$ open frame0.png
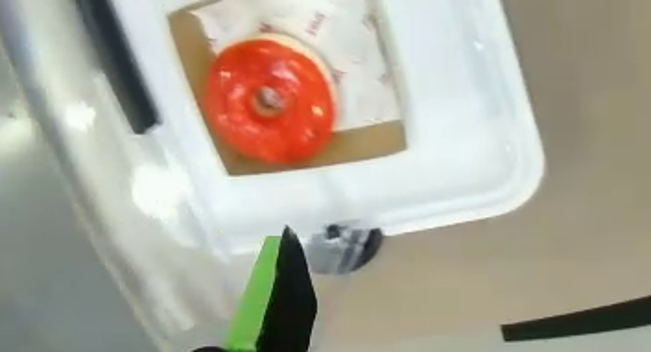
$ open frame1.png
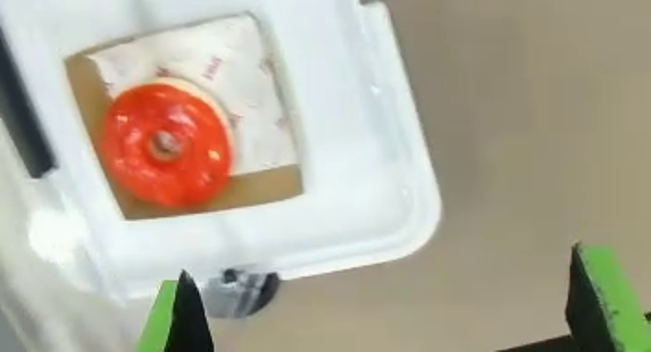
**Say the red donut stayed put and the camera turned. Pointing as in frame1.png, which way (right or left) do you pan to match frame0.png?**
left

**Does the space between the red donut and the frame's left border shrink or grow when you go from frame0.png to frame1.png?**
shrink

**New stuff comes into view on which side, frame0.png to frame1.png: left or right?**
right

